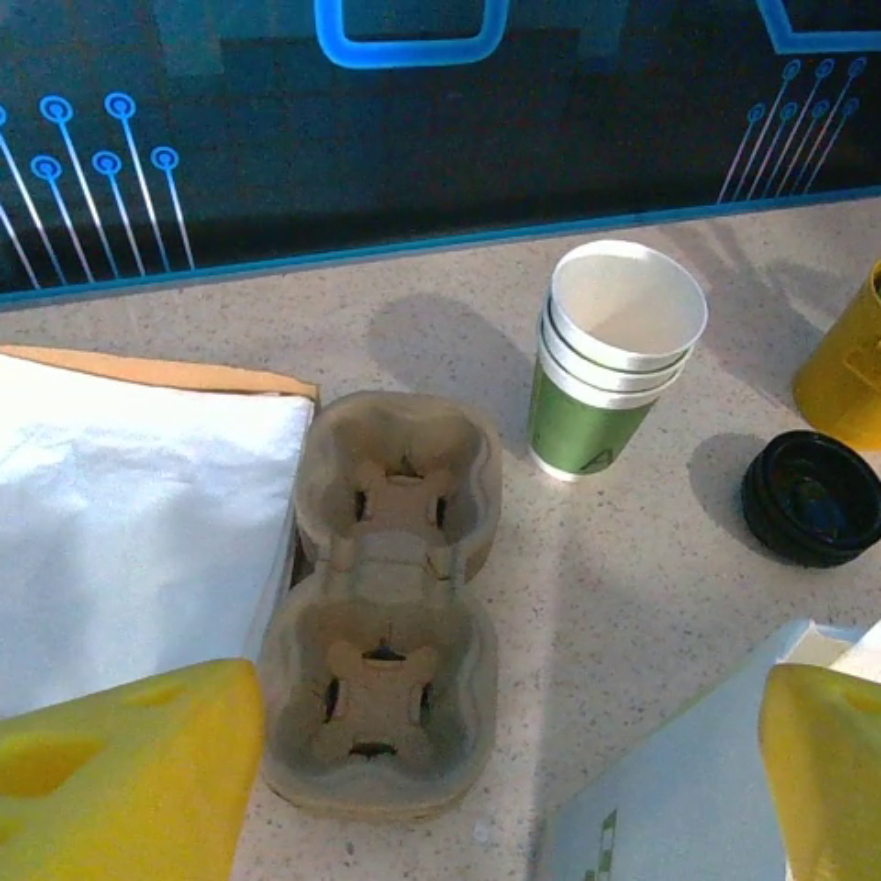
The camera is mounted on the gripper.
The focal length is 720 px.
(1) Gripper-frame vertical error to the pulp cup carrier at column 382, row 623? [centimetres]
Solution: 16.4 centimetres down
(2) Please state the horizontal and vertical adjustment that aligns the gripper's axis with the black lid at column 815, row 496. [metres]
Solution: 0.205 metres to the right / 0.178 metres down
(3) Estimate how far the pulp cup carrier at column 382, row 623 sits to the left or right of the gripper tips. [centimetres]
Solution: 6.1 centimetres to the left
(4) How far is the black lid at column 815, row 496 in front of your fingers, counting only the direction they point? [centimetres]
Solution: 34.5 centimetres
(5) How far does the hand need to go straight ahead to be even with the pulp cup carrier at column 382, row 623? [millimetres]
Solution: 200 millimetres
